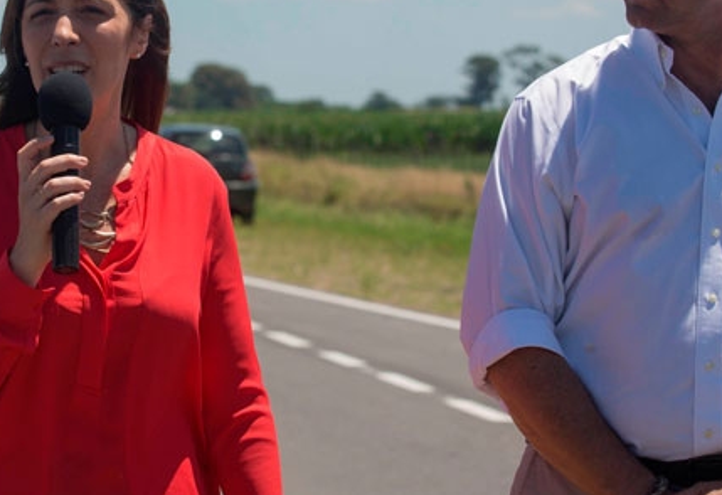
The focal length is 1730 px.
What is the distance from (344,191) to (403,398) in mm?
25775

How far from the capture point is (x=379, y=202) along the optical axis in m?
35.3

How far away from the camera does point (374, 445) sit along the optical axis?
9.45 m

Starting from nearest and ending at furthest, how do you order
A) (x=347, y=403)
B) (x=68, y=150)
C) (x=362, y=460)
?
1. (x=68, y=150)
2. (x=362, y=460)
3. (x=347, y=403)

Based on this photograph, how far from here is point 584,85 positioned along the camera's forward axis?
10.3 feet

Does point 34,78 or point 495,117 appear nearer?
point 34,78

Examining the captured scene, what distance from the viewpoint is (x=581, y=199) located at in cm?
306

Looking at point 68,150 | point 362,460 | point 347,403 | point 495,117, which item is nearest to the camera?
point 68,150

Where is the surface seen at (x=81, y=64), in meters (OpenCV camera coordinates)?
(-0.49, -0.32, 2.99)

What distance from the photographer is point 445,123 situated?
6016 centimetres

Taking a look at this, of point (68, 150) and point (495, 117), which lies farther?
point (495, 117)

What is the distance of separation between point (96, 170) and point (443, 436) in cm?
675

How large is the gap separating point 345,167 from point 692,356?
39591 millimetres

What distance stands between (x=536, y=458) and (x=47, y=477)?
894mm

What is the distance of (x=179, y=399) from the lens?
3.02 meters

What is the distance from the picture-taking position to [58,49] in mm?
2972

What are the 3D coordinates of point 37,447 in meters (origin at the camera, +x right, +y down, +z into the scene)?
(-0.54, 0.33, 2.88)

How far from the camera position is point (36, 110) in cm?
316

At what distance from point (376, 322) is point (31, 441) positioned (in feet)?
40.6

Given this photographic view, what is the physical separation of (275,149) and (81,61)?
6304 cm

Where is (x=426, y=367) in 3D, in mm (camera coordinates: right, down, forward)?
(468, 858, 12396)

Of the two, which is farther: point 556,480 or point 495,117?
point 495,117

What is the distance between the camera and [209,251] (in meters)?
3.14
